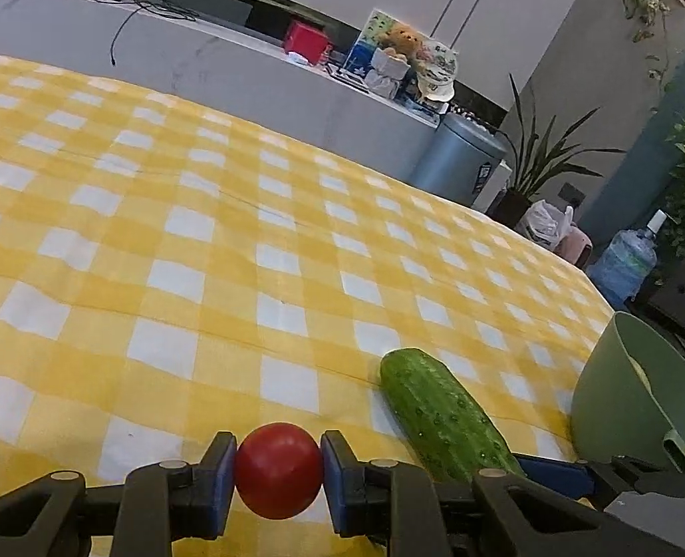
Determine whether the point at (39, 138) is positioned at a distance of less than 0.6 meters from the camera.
Yep
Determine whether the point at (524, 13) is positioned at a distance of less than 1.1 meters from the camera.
Nope
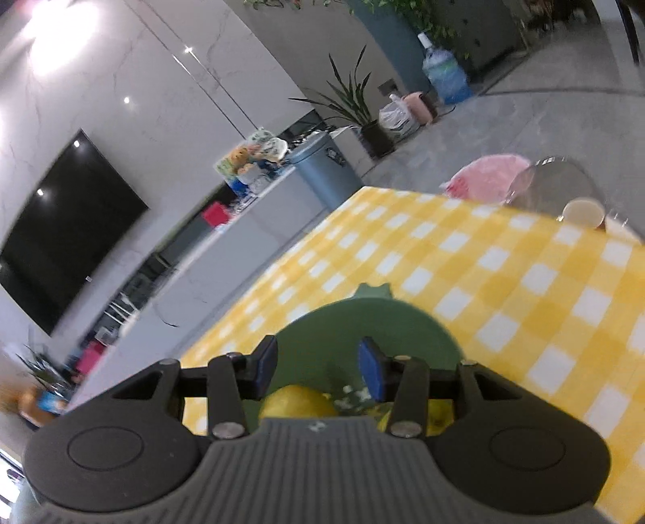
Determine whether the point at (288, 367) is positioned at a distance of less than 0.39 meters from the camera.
Yep
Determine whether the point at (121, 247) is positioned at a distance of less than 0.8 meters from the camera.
Nope
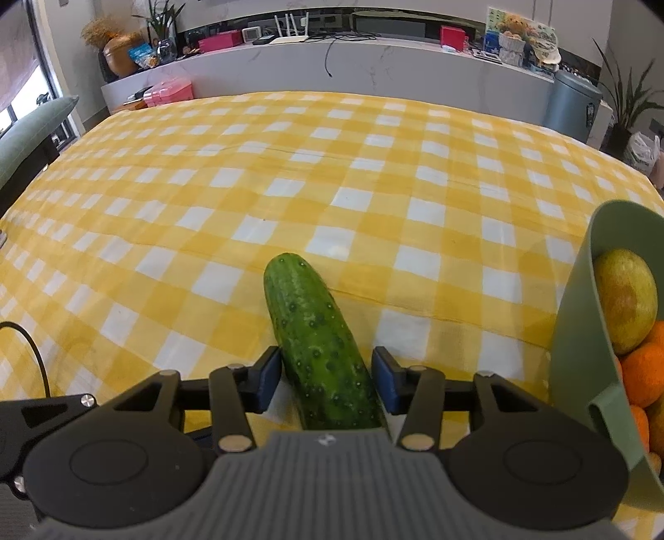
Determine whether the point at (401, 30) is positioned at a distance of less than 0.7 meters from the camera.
Nope
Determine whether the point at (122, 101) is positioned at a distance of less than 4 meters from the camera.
Yep
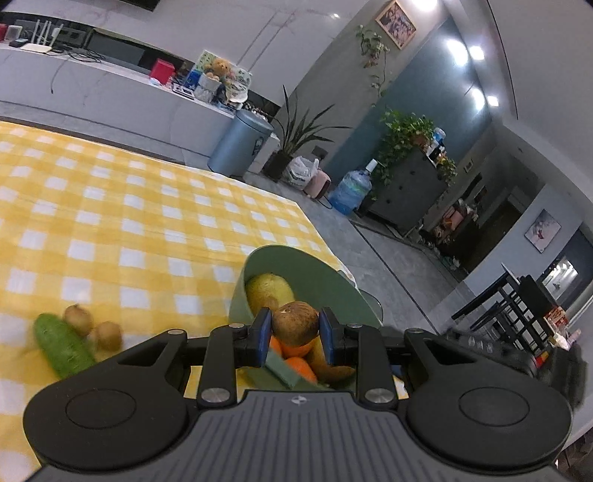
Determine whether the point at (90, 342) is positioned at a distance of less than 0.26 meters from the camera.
Yep
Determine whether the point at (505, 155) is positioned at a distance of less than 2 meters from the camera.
Nope
